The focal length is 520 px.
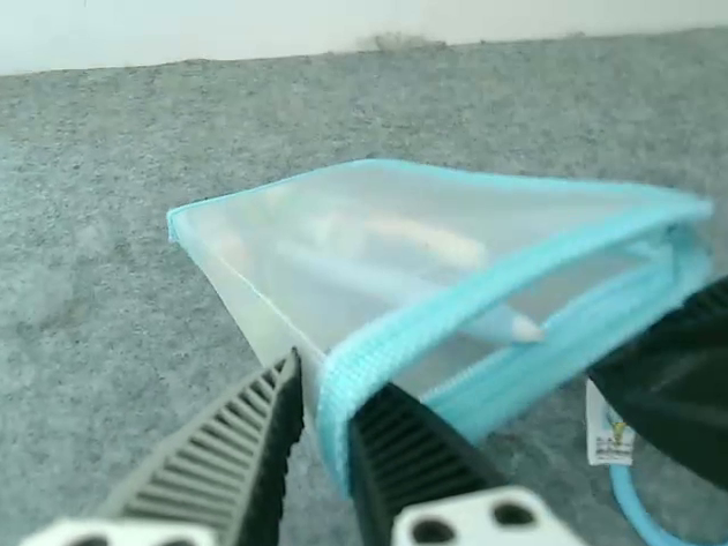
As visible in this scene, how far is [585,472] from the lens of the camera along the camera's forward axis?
0.648ft

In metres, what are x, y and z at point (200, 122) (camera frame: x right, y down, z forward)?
(-0.114, -0.104, 0.364)

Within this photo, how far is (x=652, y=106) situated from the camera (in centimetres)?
35.8

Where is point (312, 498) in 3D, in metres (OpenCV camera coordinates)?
(-0.019, 0.084, 0.194)

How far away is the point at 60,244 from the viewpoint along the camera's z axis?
0.287 meters

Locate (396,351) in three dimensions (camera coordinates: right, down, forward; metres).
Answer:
(0.006, 0.016, 0.103)

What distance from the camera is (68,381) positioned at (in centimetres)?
23.0

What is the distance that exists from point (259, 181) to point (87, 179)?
10.8 centimetres

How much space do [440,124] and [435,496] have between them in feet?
1.009

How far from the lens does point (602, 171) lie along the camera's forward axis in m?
0.316

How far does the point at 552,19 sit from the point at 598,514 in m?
0.374

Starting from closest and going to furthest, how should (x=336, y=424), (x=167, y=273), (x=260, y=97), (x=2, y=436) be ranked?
(x=336, y=424), (x=2, y=436), (x=167, y=273), (x=260, y=97)

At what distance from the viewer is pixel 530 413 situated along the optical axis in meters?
0.214

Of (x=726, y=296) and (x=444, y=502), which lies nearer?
(x=444, y=502)

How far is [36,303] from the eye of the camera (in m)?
0.260

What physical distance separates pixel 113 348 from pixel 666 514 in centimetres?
23.7

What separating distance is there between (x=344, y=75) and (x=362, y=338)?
0.336 m

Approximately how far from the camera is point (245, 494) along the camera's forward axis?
0.270ft

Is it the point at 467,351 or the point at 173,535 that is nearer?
the point at 173,535

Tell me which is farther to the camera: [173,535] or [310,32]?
[310,32]

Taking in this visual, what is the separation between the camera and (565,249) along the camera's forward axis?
11.9 cm

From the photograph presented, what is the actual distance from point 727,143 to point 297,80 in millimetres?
296

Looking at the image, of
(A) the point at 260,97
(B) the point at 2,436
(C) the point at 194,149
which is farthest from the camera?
(A) the point at 260,97
